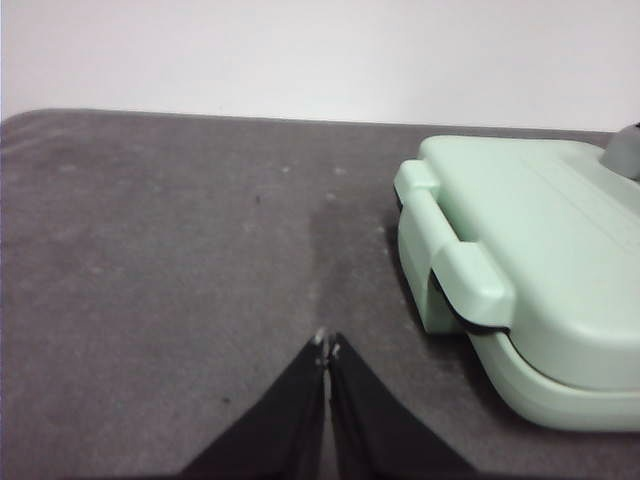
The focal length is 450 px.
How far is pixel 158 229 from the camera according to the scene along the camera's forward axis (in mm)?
399

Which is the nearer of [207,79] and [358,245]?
[358,245]

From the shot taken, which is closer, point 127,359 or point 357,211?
point 127,359

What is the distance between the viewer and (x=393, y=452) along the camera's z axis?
0.07 meters

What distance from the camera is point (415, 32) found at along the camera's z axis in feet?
2.13

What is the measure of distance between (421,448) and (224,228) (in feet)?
1.17

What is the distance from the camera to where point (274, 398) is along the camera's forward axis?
0.09 metres

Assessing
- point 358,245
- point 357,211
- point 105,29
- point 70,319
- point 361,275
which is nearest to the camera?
point 70,319

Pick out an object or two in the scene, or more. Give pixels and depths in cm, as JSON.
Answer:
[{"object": "flat griddle lid", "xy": [540, 240], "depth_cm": 25.1}]

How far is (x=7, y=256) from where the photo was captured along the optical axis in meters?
0.35

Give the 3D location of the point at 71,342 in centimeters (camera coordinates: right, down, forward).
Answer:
(-15.7, 6.3, 28.0)

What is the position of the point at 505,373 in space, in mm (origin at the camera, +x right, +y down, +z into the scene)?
(88, 66, 225)

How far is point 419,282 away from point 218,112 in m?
0.50

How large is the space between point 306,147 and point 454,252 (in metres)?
0.38

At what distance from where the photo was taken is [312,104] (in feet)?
2.26

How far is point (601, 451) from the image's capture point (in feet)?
0.79

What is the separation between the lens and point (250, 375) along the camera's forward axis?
0.27 meters

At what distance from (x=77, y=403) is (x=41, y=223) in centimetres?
21.4
